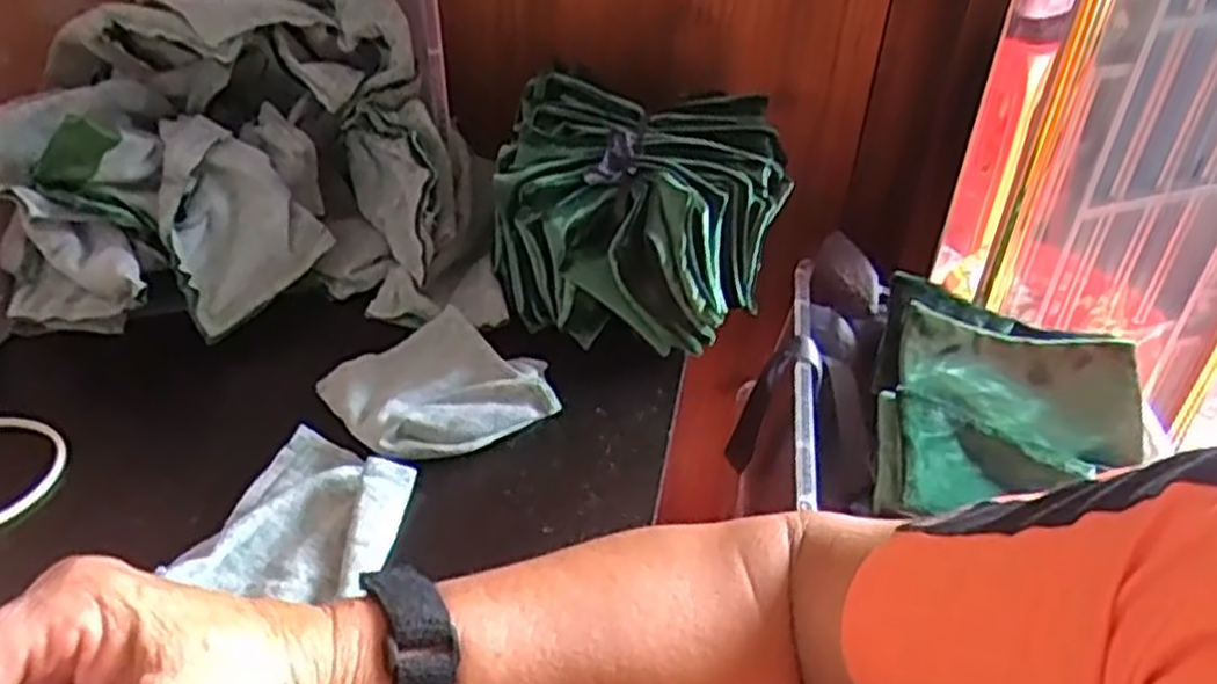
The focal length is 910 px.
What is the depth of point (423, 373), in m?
0.515
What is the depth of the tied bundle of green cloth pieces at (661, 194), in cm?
60.7
